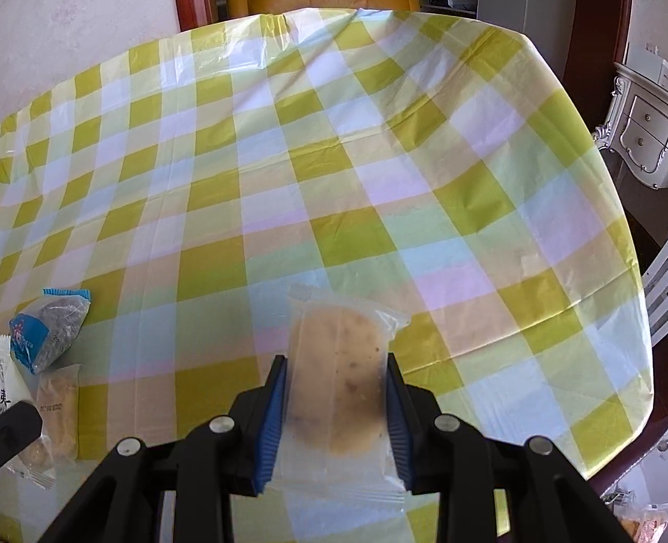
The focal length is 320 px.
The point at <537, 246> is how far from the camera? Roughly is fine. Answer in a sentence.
I'd estimate 216 millimetres.
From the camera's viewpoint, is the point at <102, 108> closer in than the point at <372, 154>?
No.
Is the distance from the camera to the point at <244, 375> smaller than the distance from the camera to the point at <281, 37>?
Yes.
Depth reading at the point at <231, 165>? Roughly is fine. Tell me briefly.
Around 329 millimetres.
